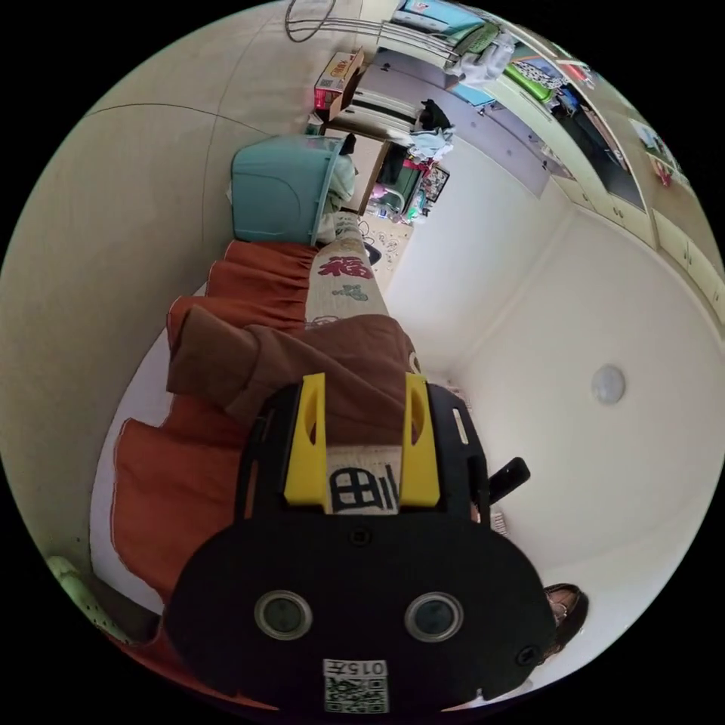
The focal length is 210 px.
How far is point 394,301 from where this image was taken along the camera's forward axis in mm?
2421

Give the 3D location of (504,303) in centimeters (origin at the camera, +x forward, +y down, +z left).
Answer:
(227.7, -84.2, -178.6)

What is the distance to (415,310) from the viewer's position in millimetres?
2566

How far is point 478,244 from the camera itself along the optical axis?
1.846 meters

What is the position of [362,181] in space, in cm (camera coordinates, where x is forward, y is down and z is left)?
(97.5, -112.7, 1.2)

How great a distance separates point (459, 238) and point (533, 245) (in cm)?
91.7

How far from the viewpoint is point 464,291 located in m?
2.325

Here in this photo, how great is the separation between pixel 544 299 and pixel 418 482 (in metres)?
2.676

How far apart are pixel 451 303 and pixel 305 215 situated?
247.6cm

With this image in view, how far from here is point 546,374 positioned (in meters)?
1.727

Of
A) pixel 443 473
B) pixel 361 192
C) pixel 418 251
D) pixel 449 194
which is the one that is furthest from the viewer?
pixel 418 251

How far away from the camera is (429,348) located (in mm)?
3142

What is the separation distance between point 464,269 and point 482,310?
588 millimetres

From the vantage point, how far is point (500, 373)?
7.707ft

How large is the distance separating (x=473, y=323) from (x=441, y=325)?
45.1 cm

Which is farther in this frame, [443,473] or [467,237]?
[467,237]

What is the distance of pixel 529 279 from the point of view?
187.9 cm

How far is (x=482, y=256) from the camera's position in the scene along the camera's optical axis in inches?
76.03

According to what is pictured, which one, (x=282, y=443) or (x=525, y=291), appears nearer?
(x=282, y=443)

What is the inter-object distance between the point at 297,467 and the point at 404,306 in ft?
8.555

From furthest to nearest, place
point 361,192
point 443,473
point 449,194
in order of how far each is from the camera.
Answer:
1. point 449,194
2. point 361,192
3. point 443,473

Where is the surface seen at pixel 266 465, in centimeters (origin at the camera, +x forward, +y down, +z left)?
(7.0, 3.6, 3.7)
